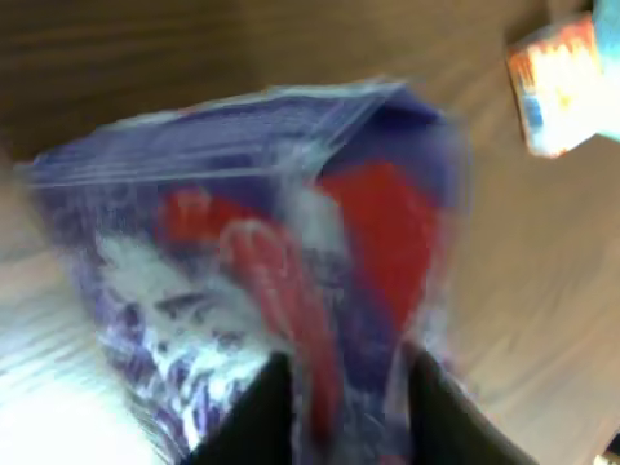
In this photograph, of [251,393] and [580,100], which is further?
[580,100]

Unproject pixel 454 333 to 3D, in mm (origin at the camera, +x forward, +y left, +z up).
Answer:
(288, -102, -71)

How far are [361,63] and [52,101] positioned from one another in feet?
0.456

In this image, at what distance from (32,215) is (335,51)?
0.147 meters

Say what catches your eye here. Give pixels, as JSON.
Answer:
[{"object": "packet", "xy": [253, 246]}]

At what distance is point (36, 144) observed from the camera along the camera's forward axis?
14.7 cm

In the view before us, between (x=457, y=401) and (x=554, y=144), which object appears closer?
(x=457, y=401)

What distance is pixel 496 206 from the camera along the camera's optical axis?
0.296 meters

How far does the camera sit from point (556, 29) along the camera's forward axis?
0.281 meters

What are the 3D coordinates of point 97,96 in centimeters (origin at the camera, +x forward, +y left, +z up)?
(15.5, 7.6, 4.9)

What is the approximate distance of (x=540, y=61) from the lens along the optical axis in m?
0.270

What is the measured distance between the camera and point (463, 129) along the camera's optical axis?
26.5 centimetres

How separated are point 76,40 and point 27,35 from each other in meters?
0.014

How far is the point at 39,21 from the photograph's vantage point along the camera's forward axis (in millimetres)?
143

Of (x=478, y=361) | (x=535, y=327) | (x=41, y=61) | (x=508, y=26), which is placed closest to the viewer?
(x=41, y=61)

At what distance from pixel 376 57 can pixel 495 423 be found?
0.302 meters

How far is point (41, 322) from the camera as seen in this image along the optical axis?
0.156 meters

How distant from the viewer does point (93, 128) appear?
0.156 meters
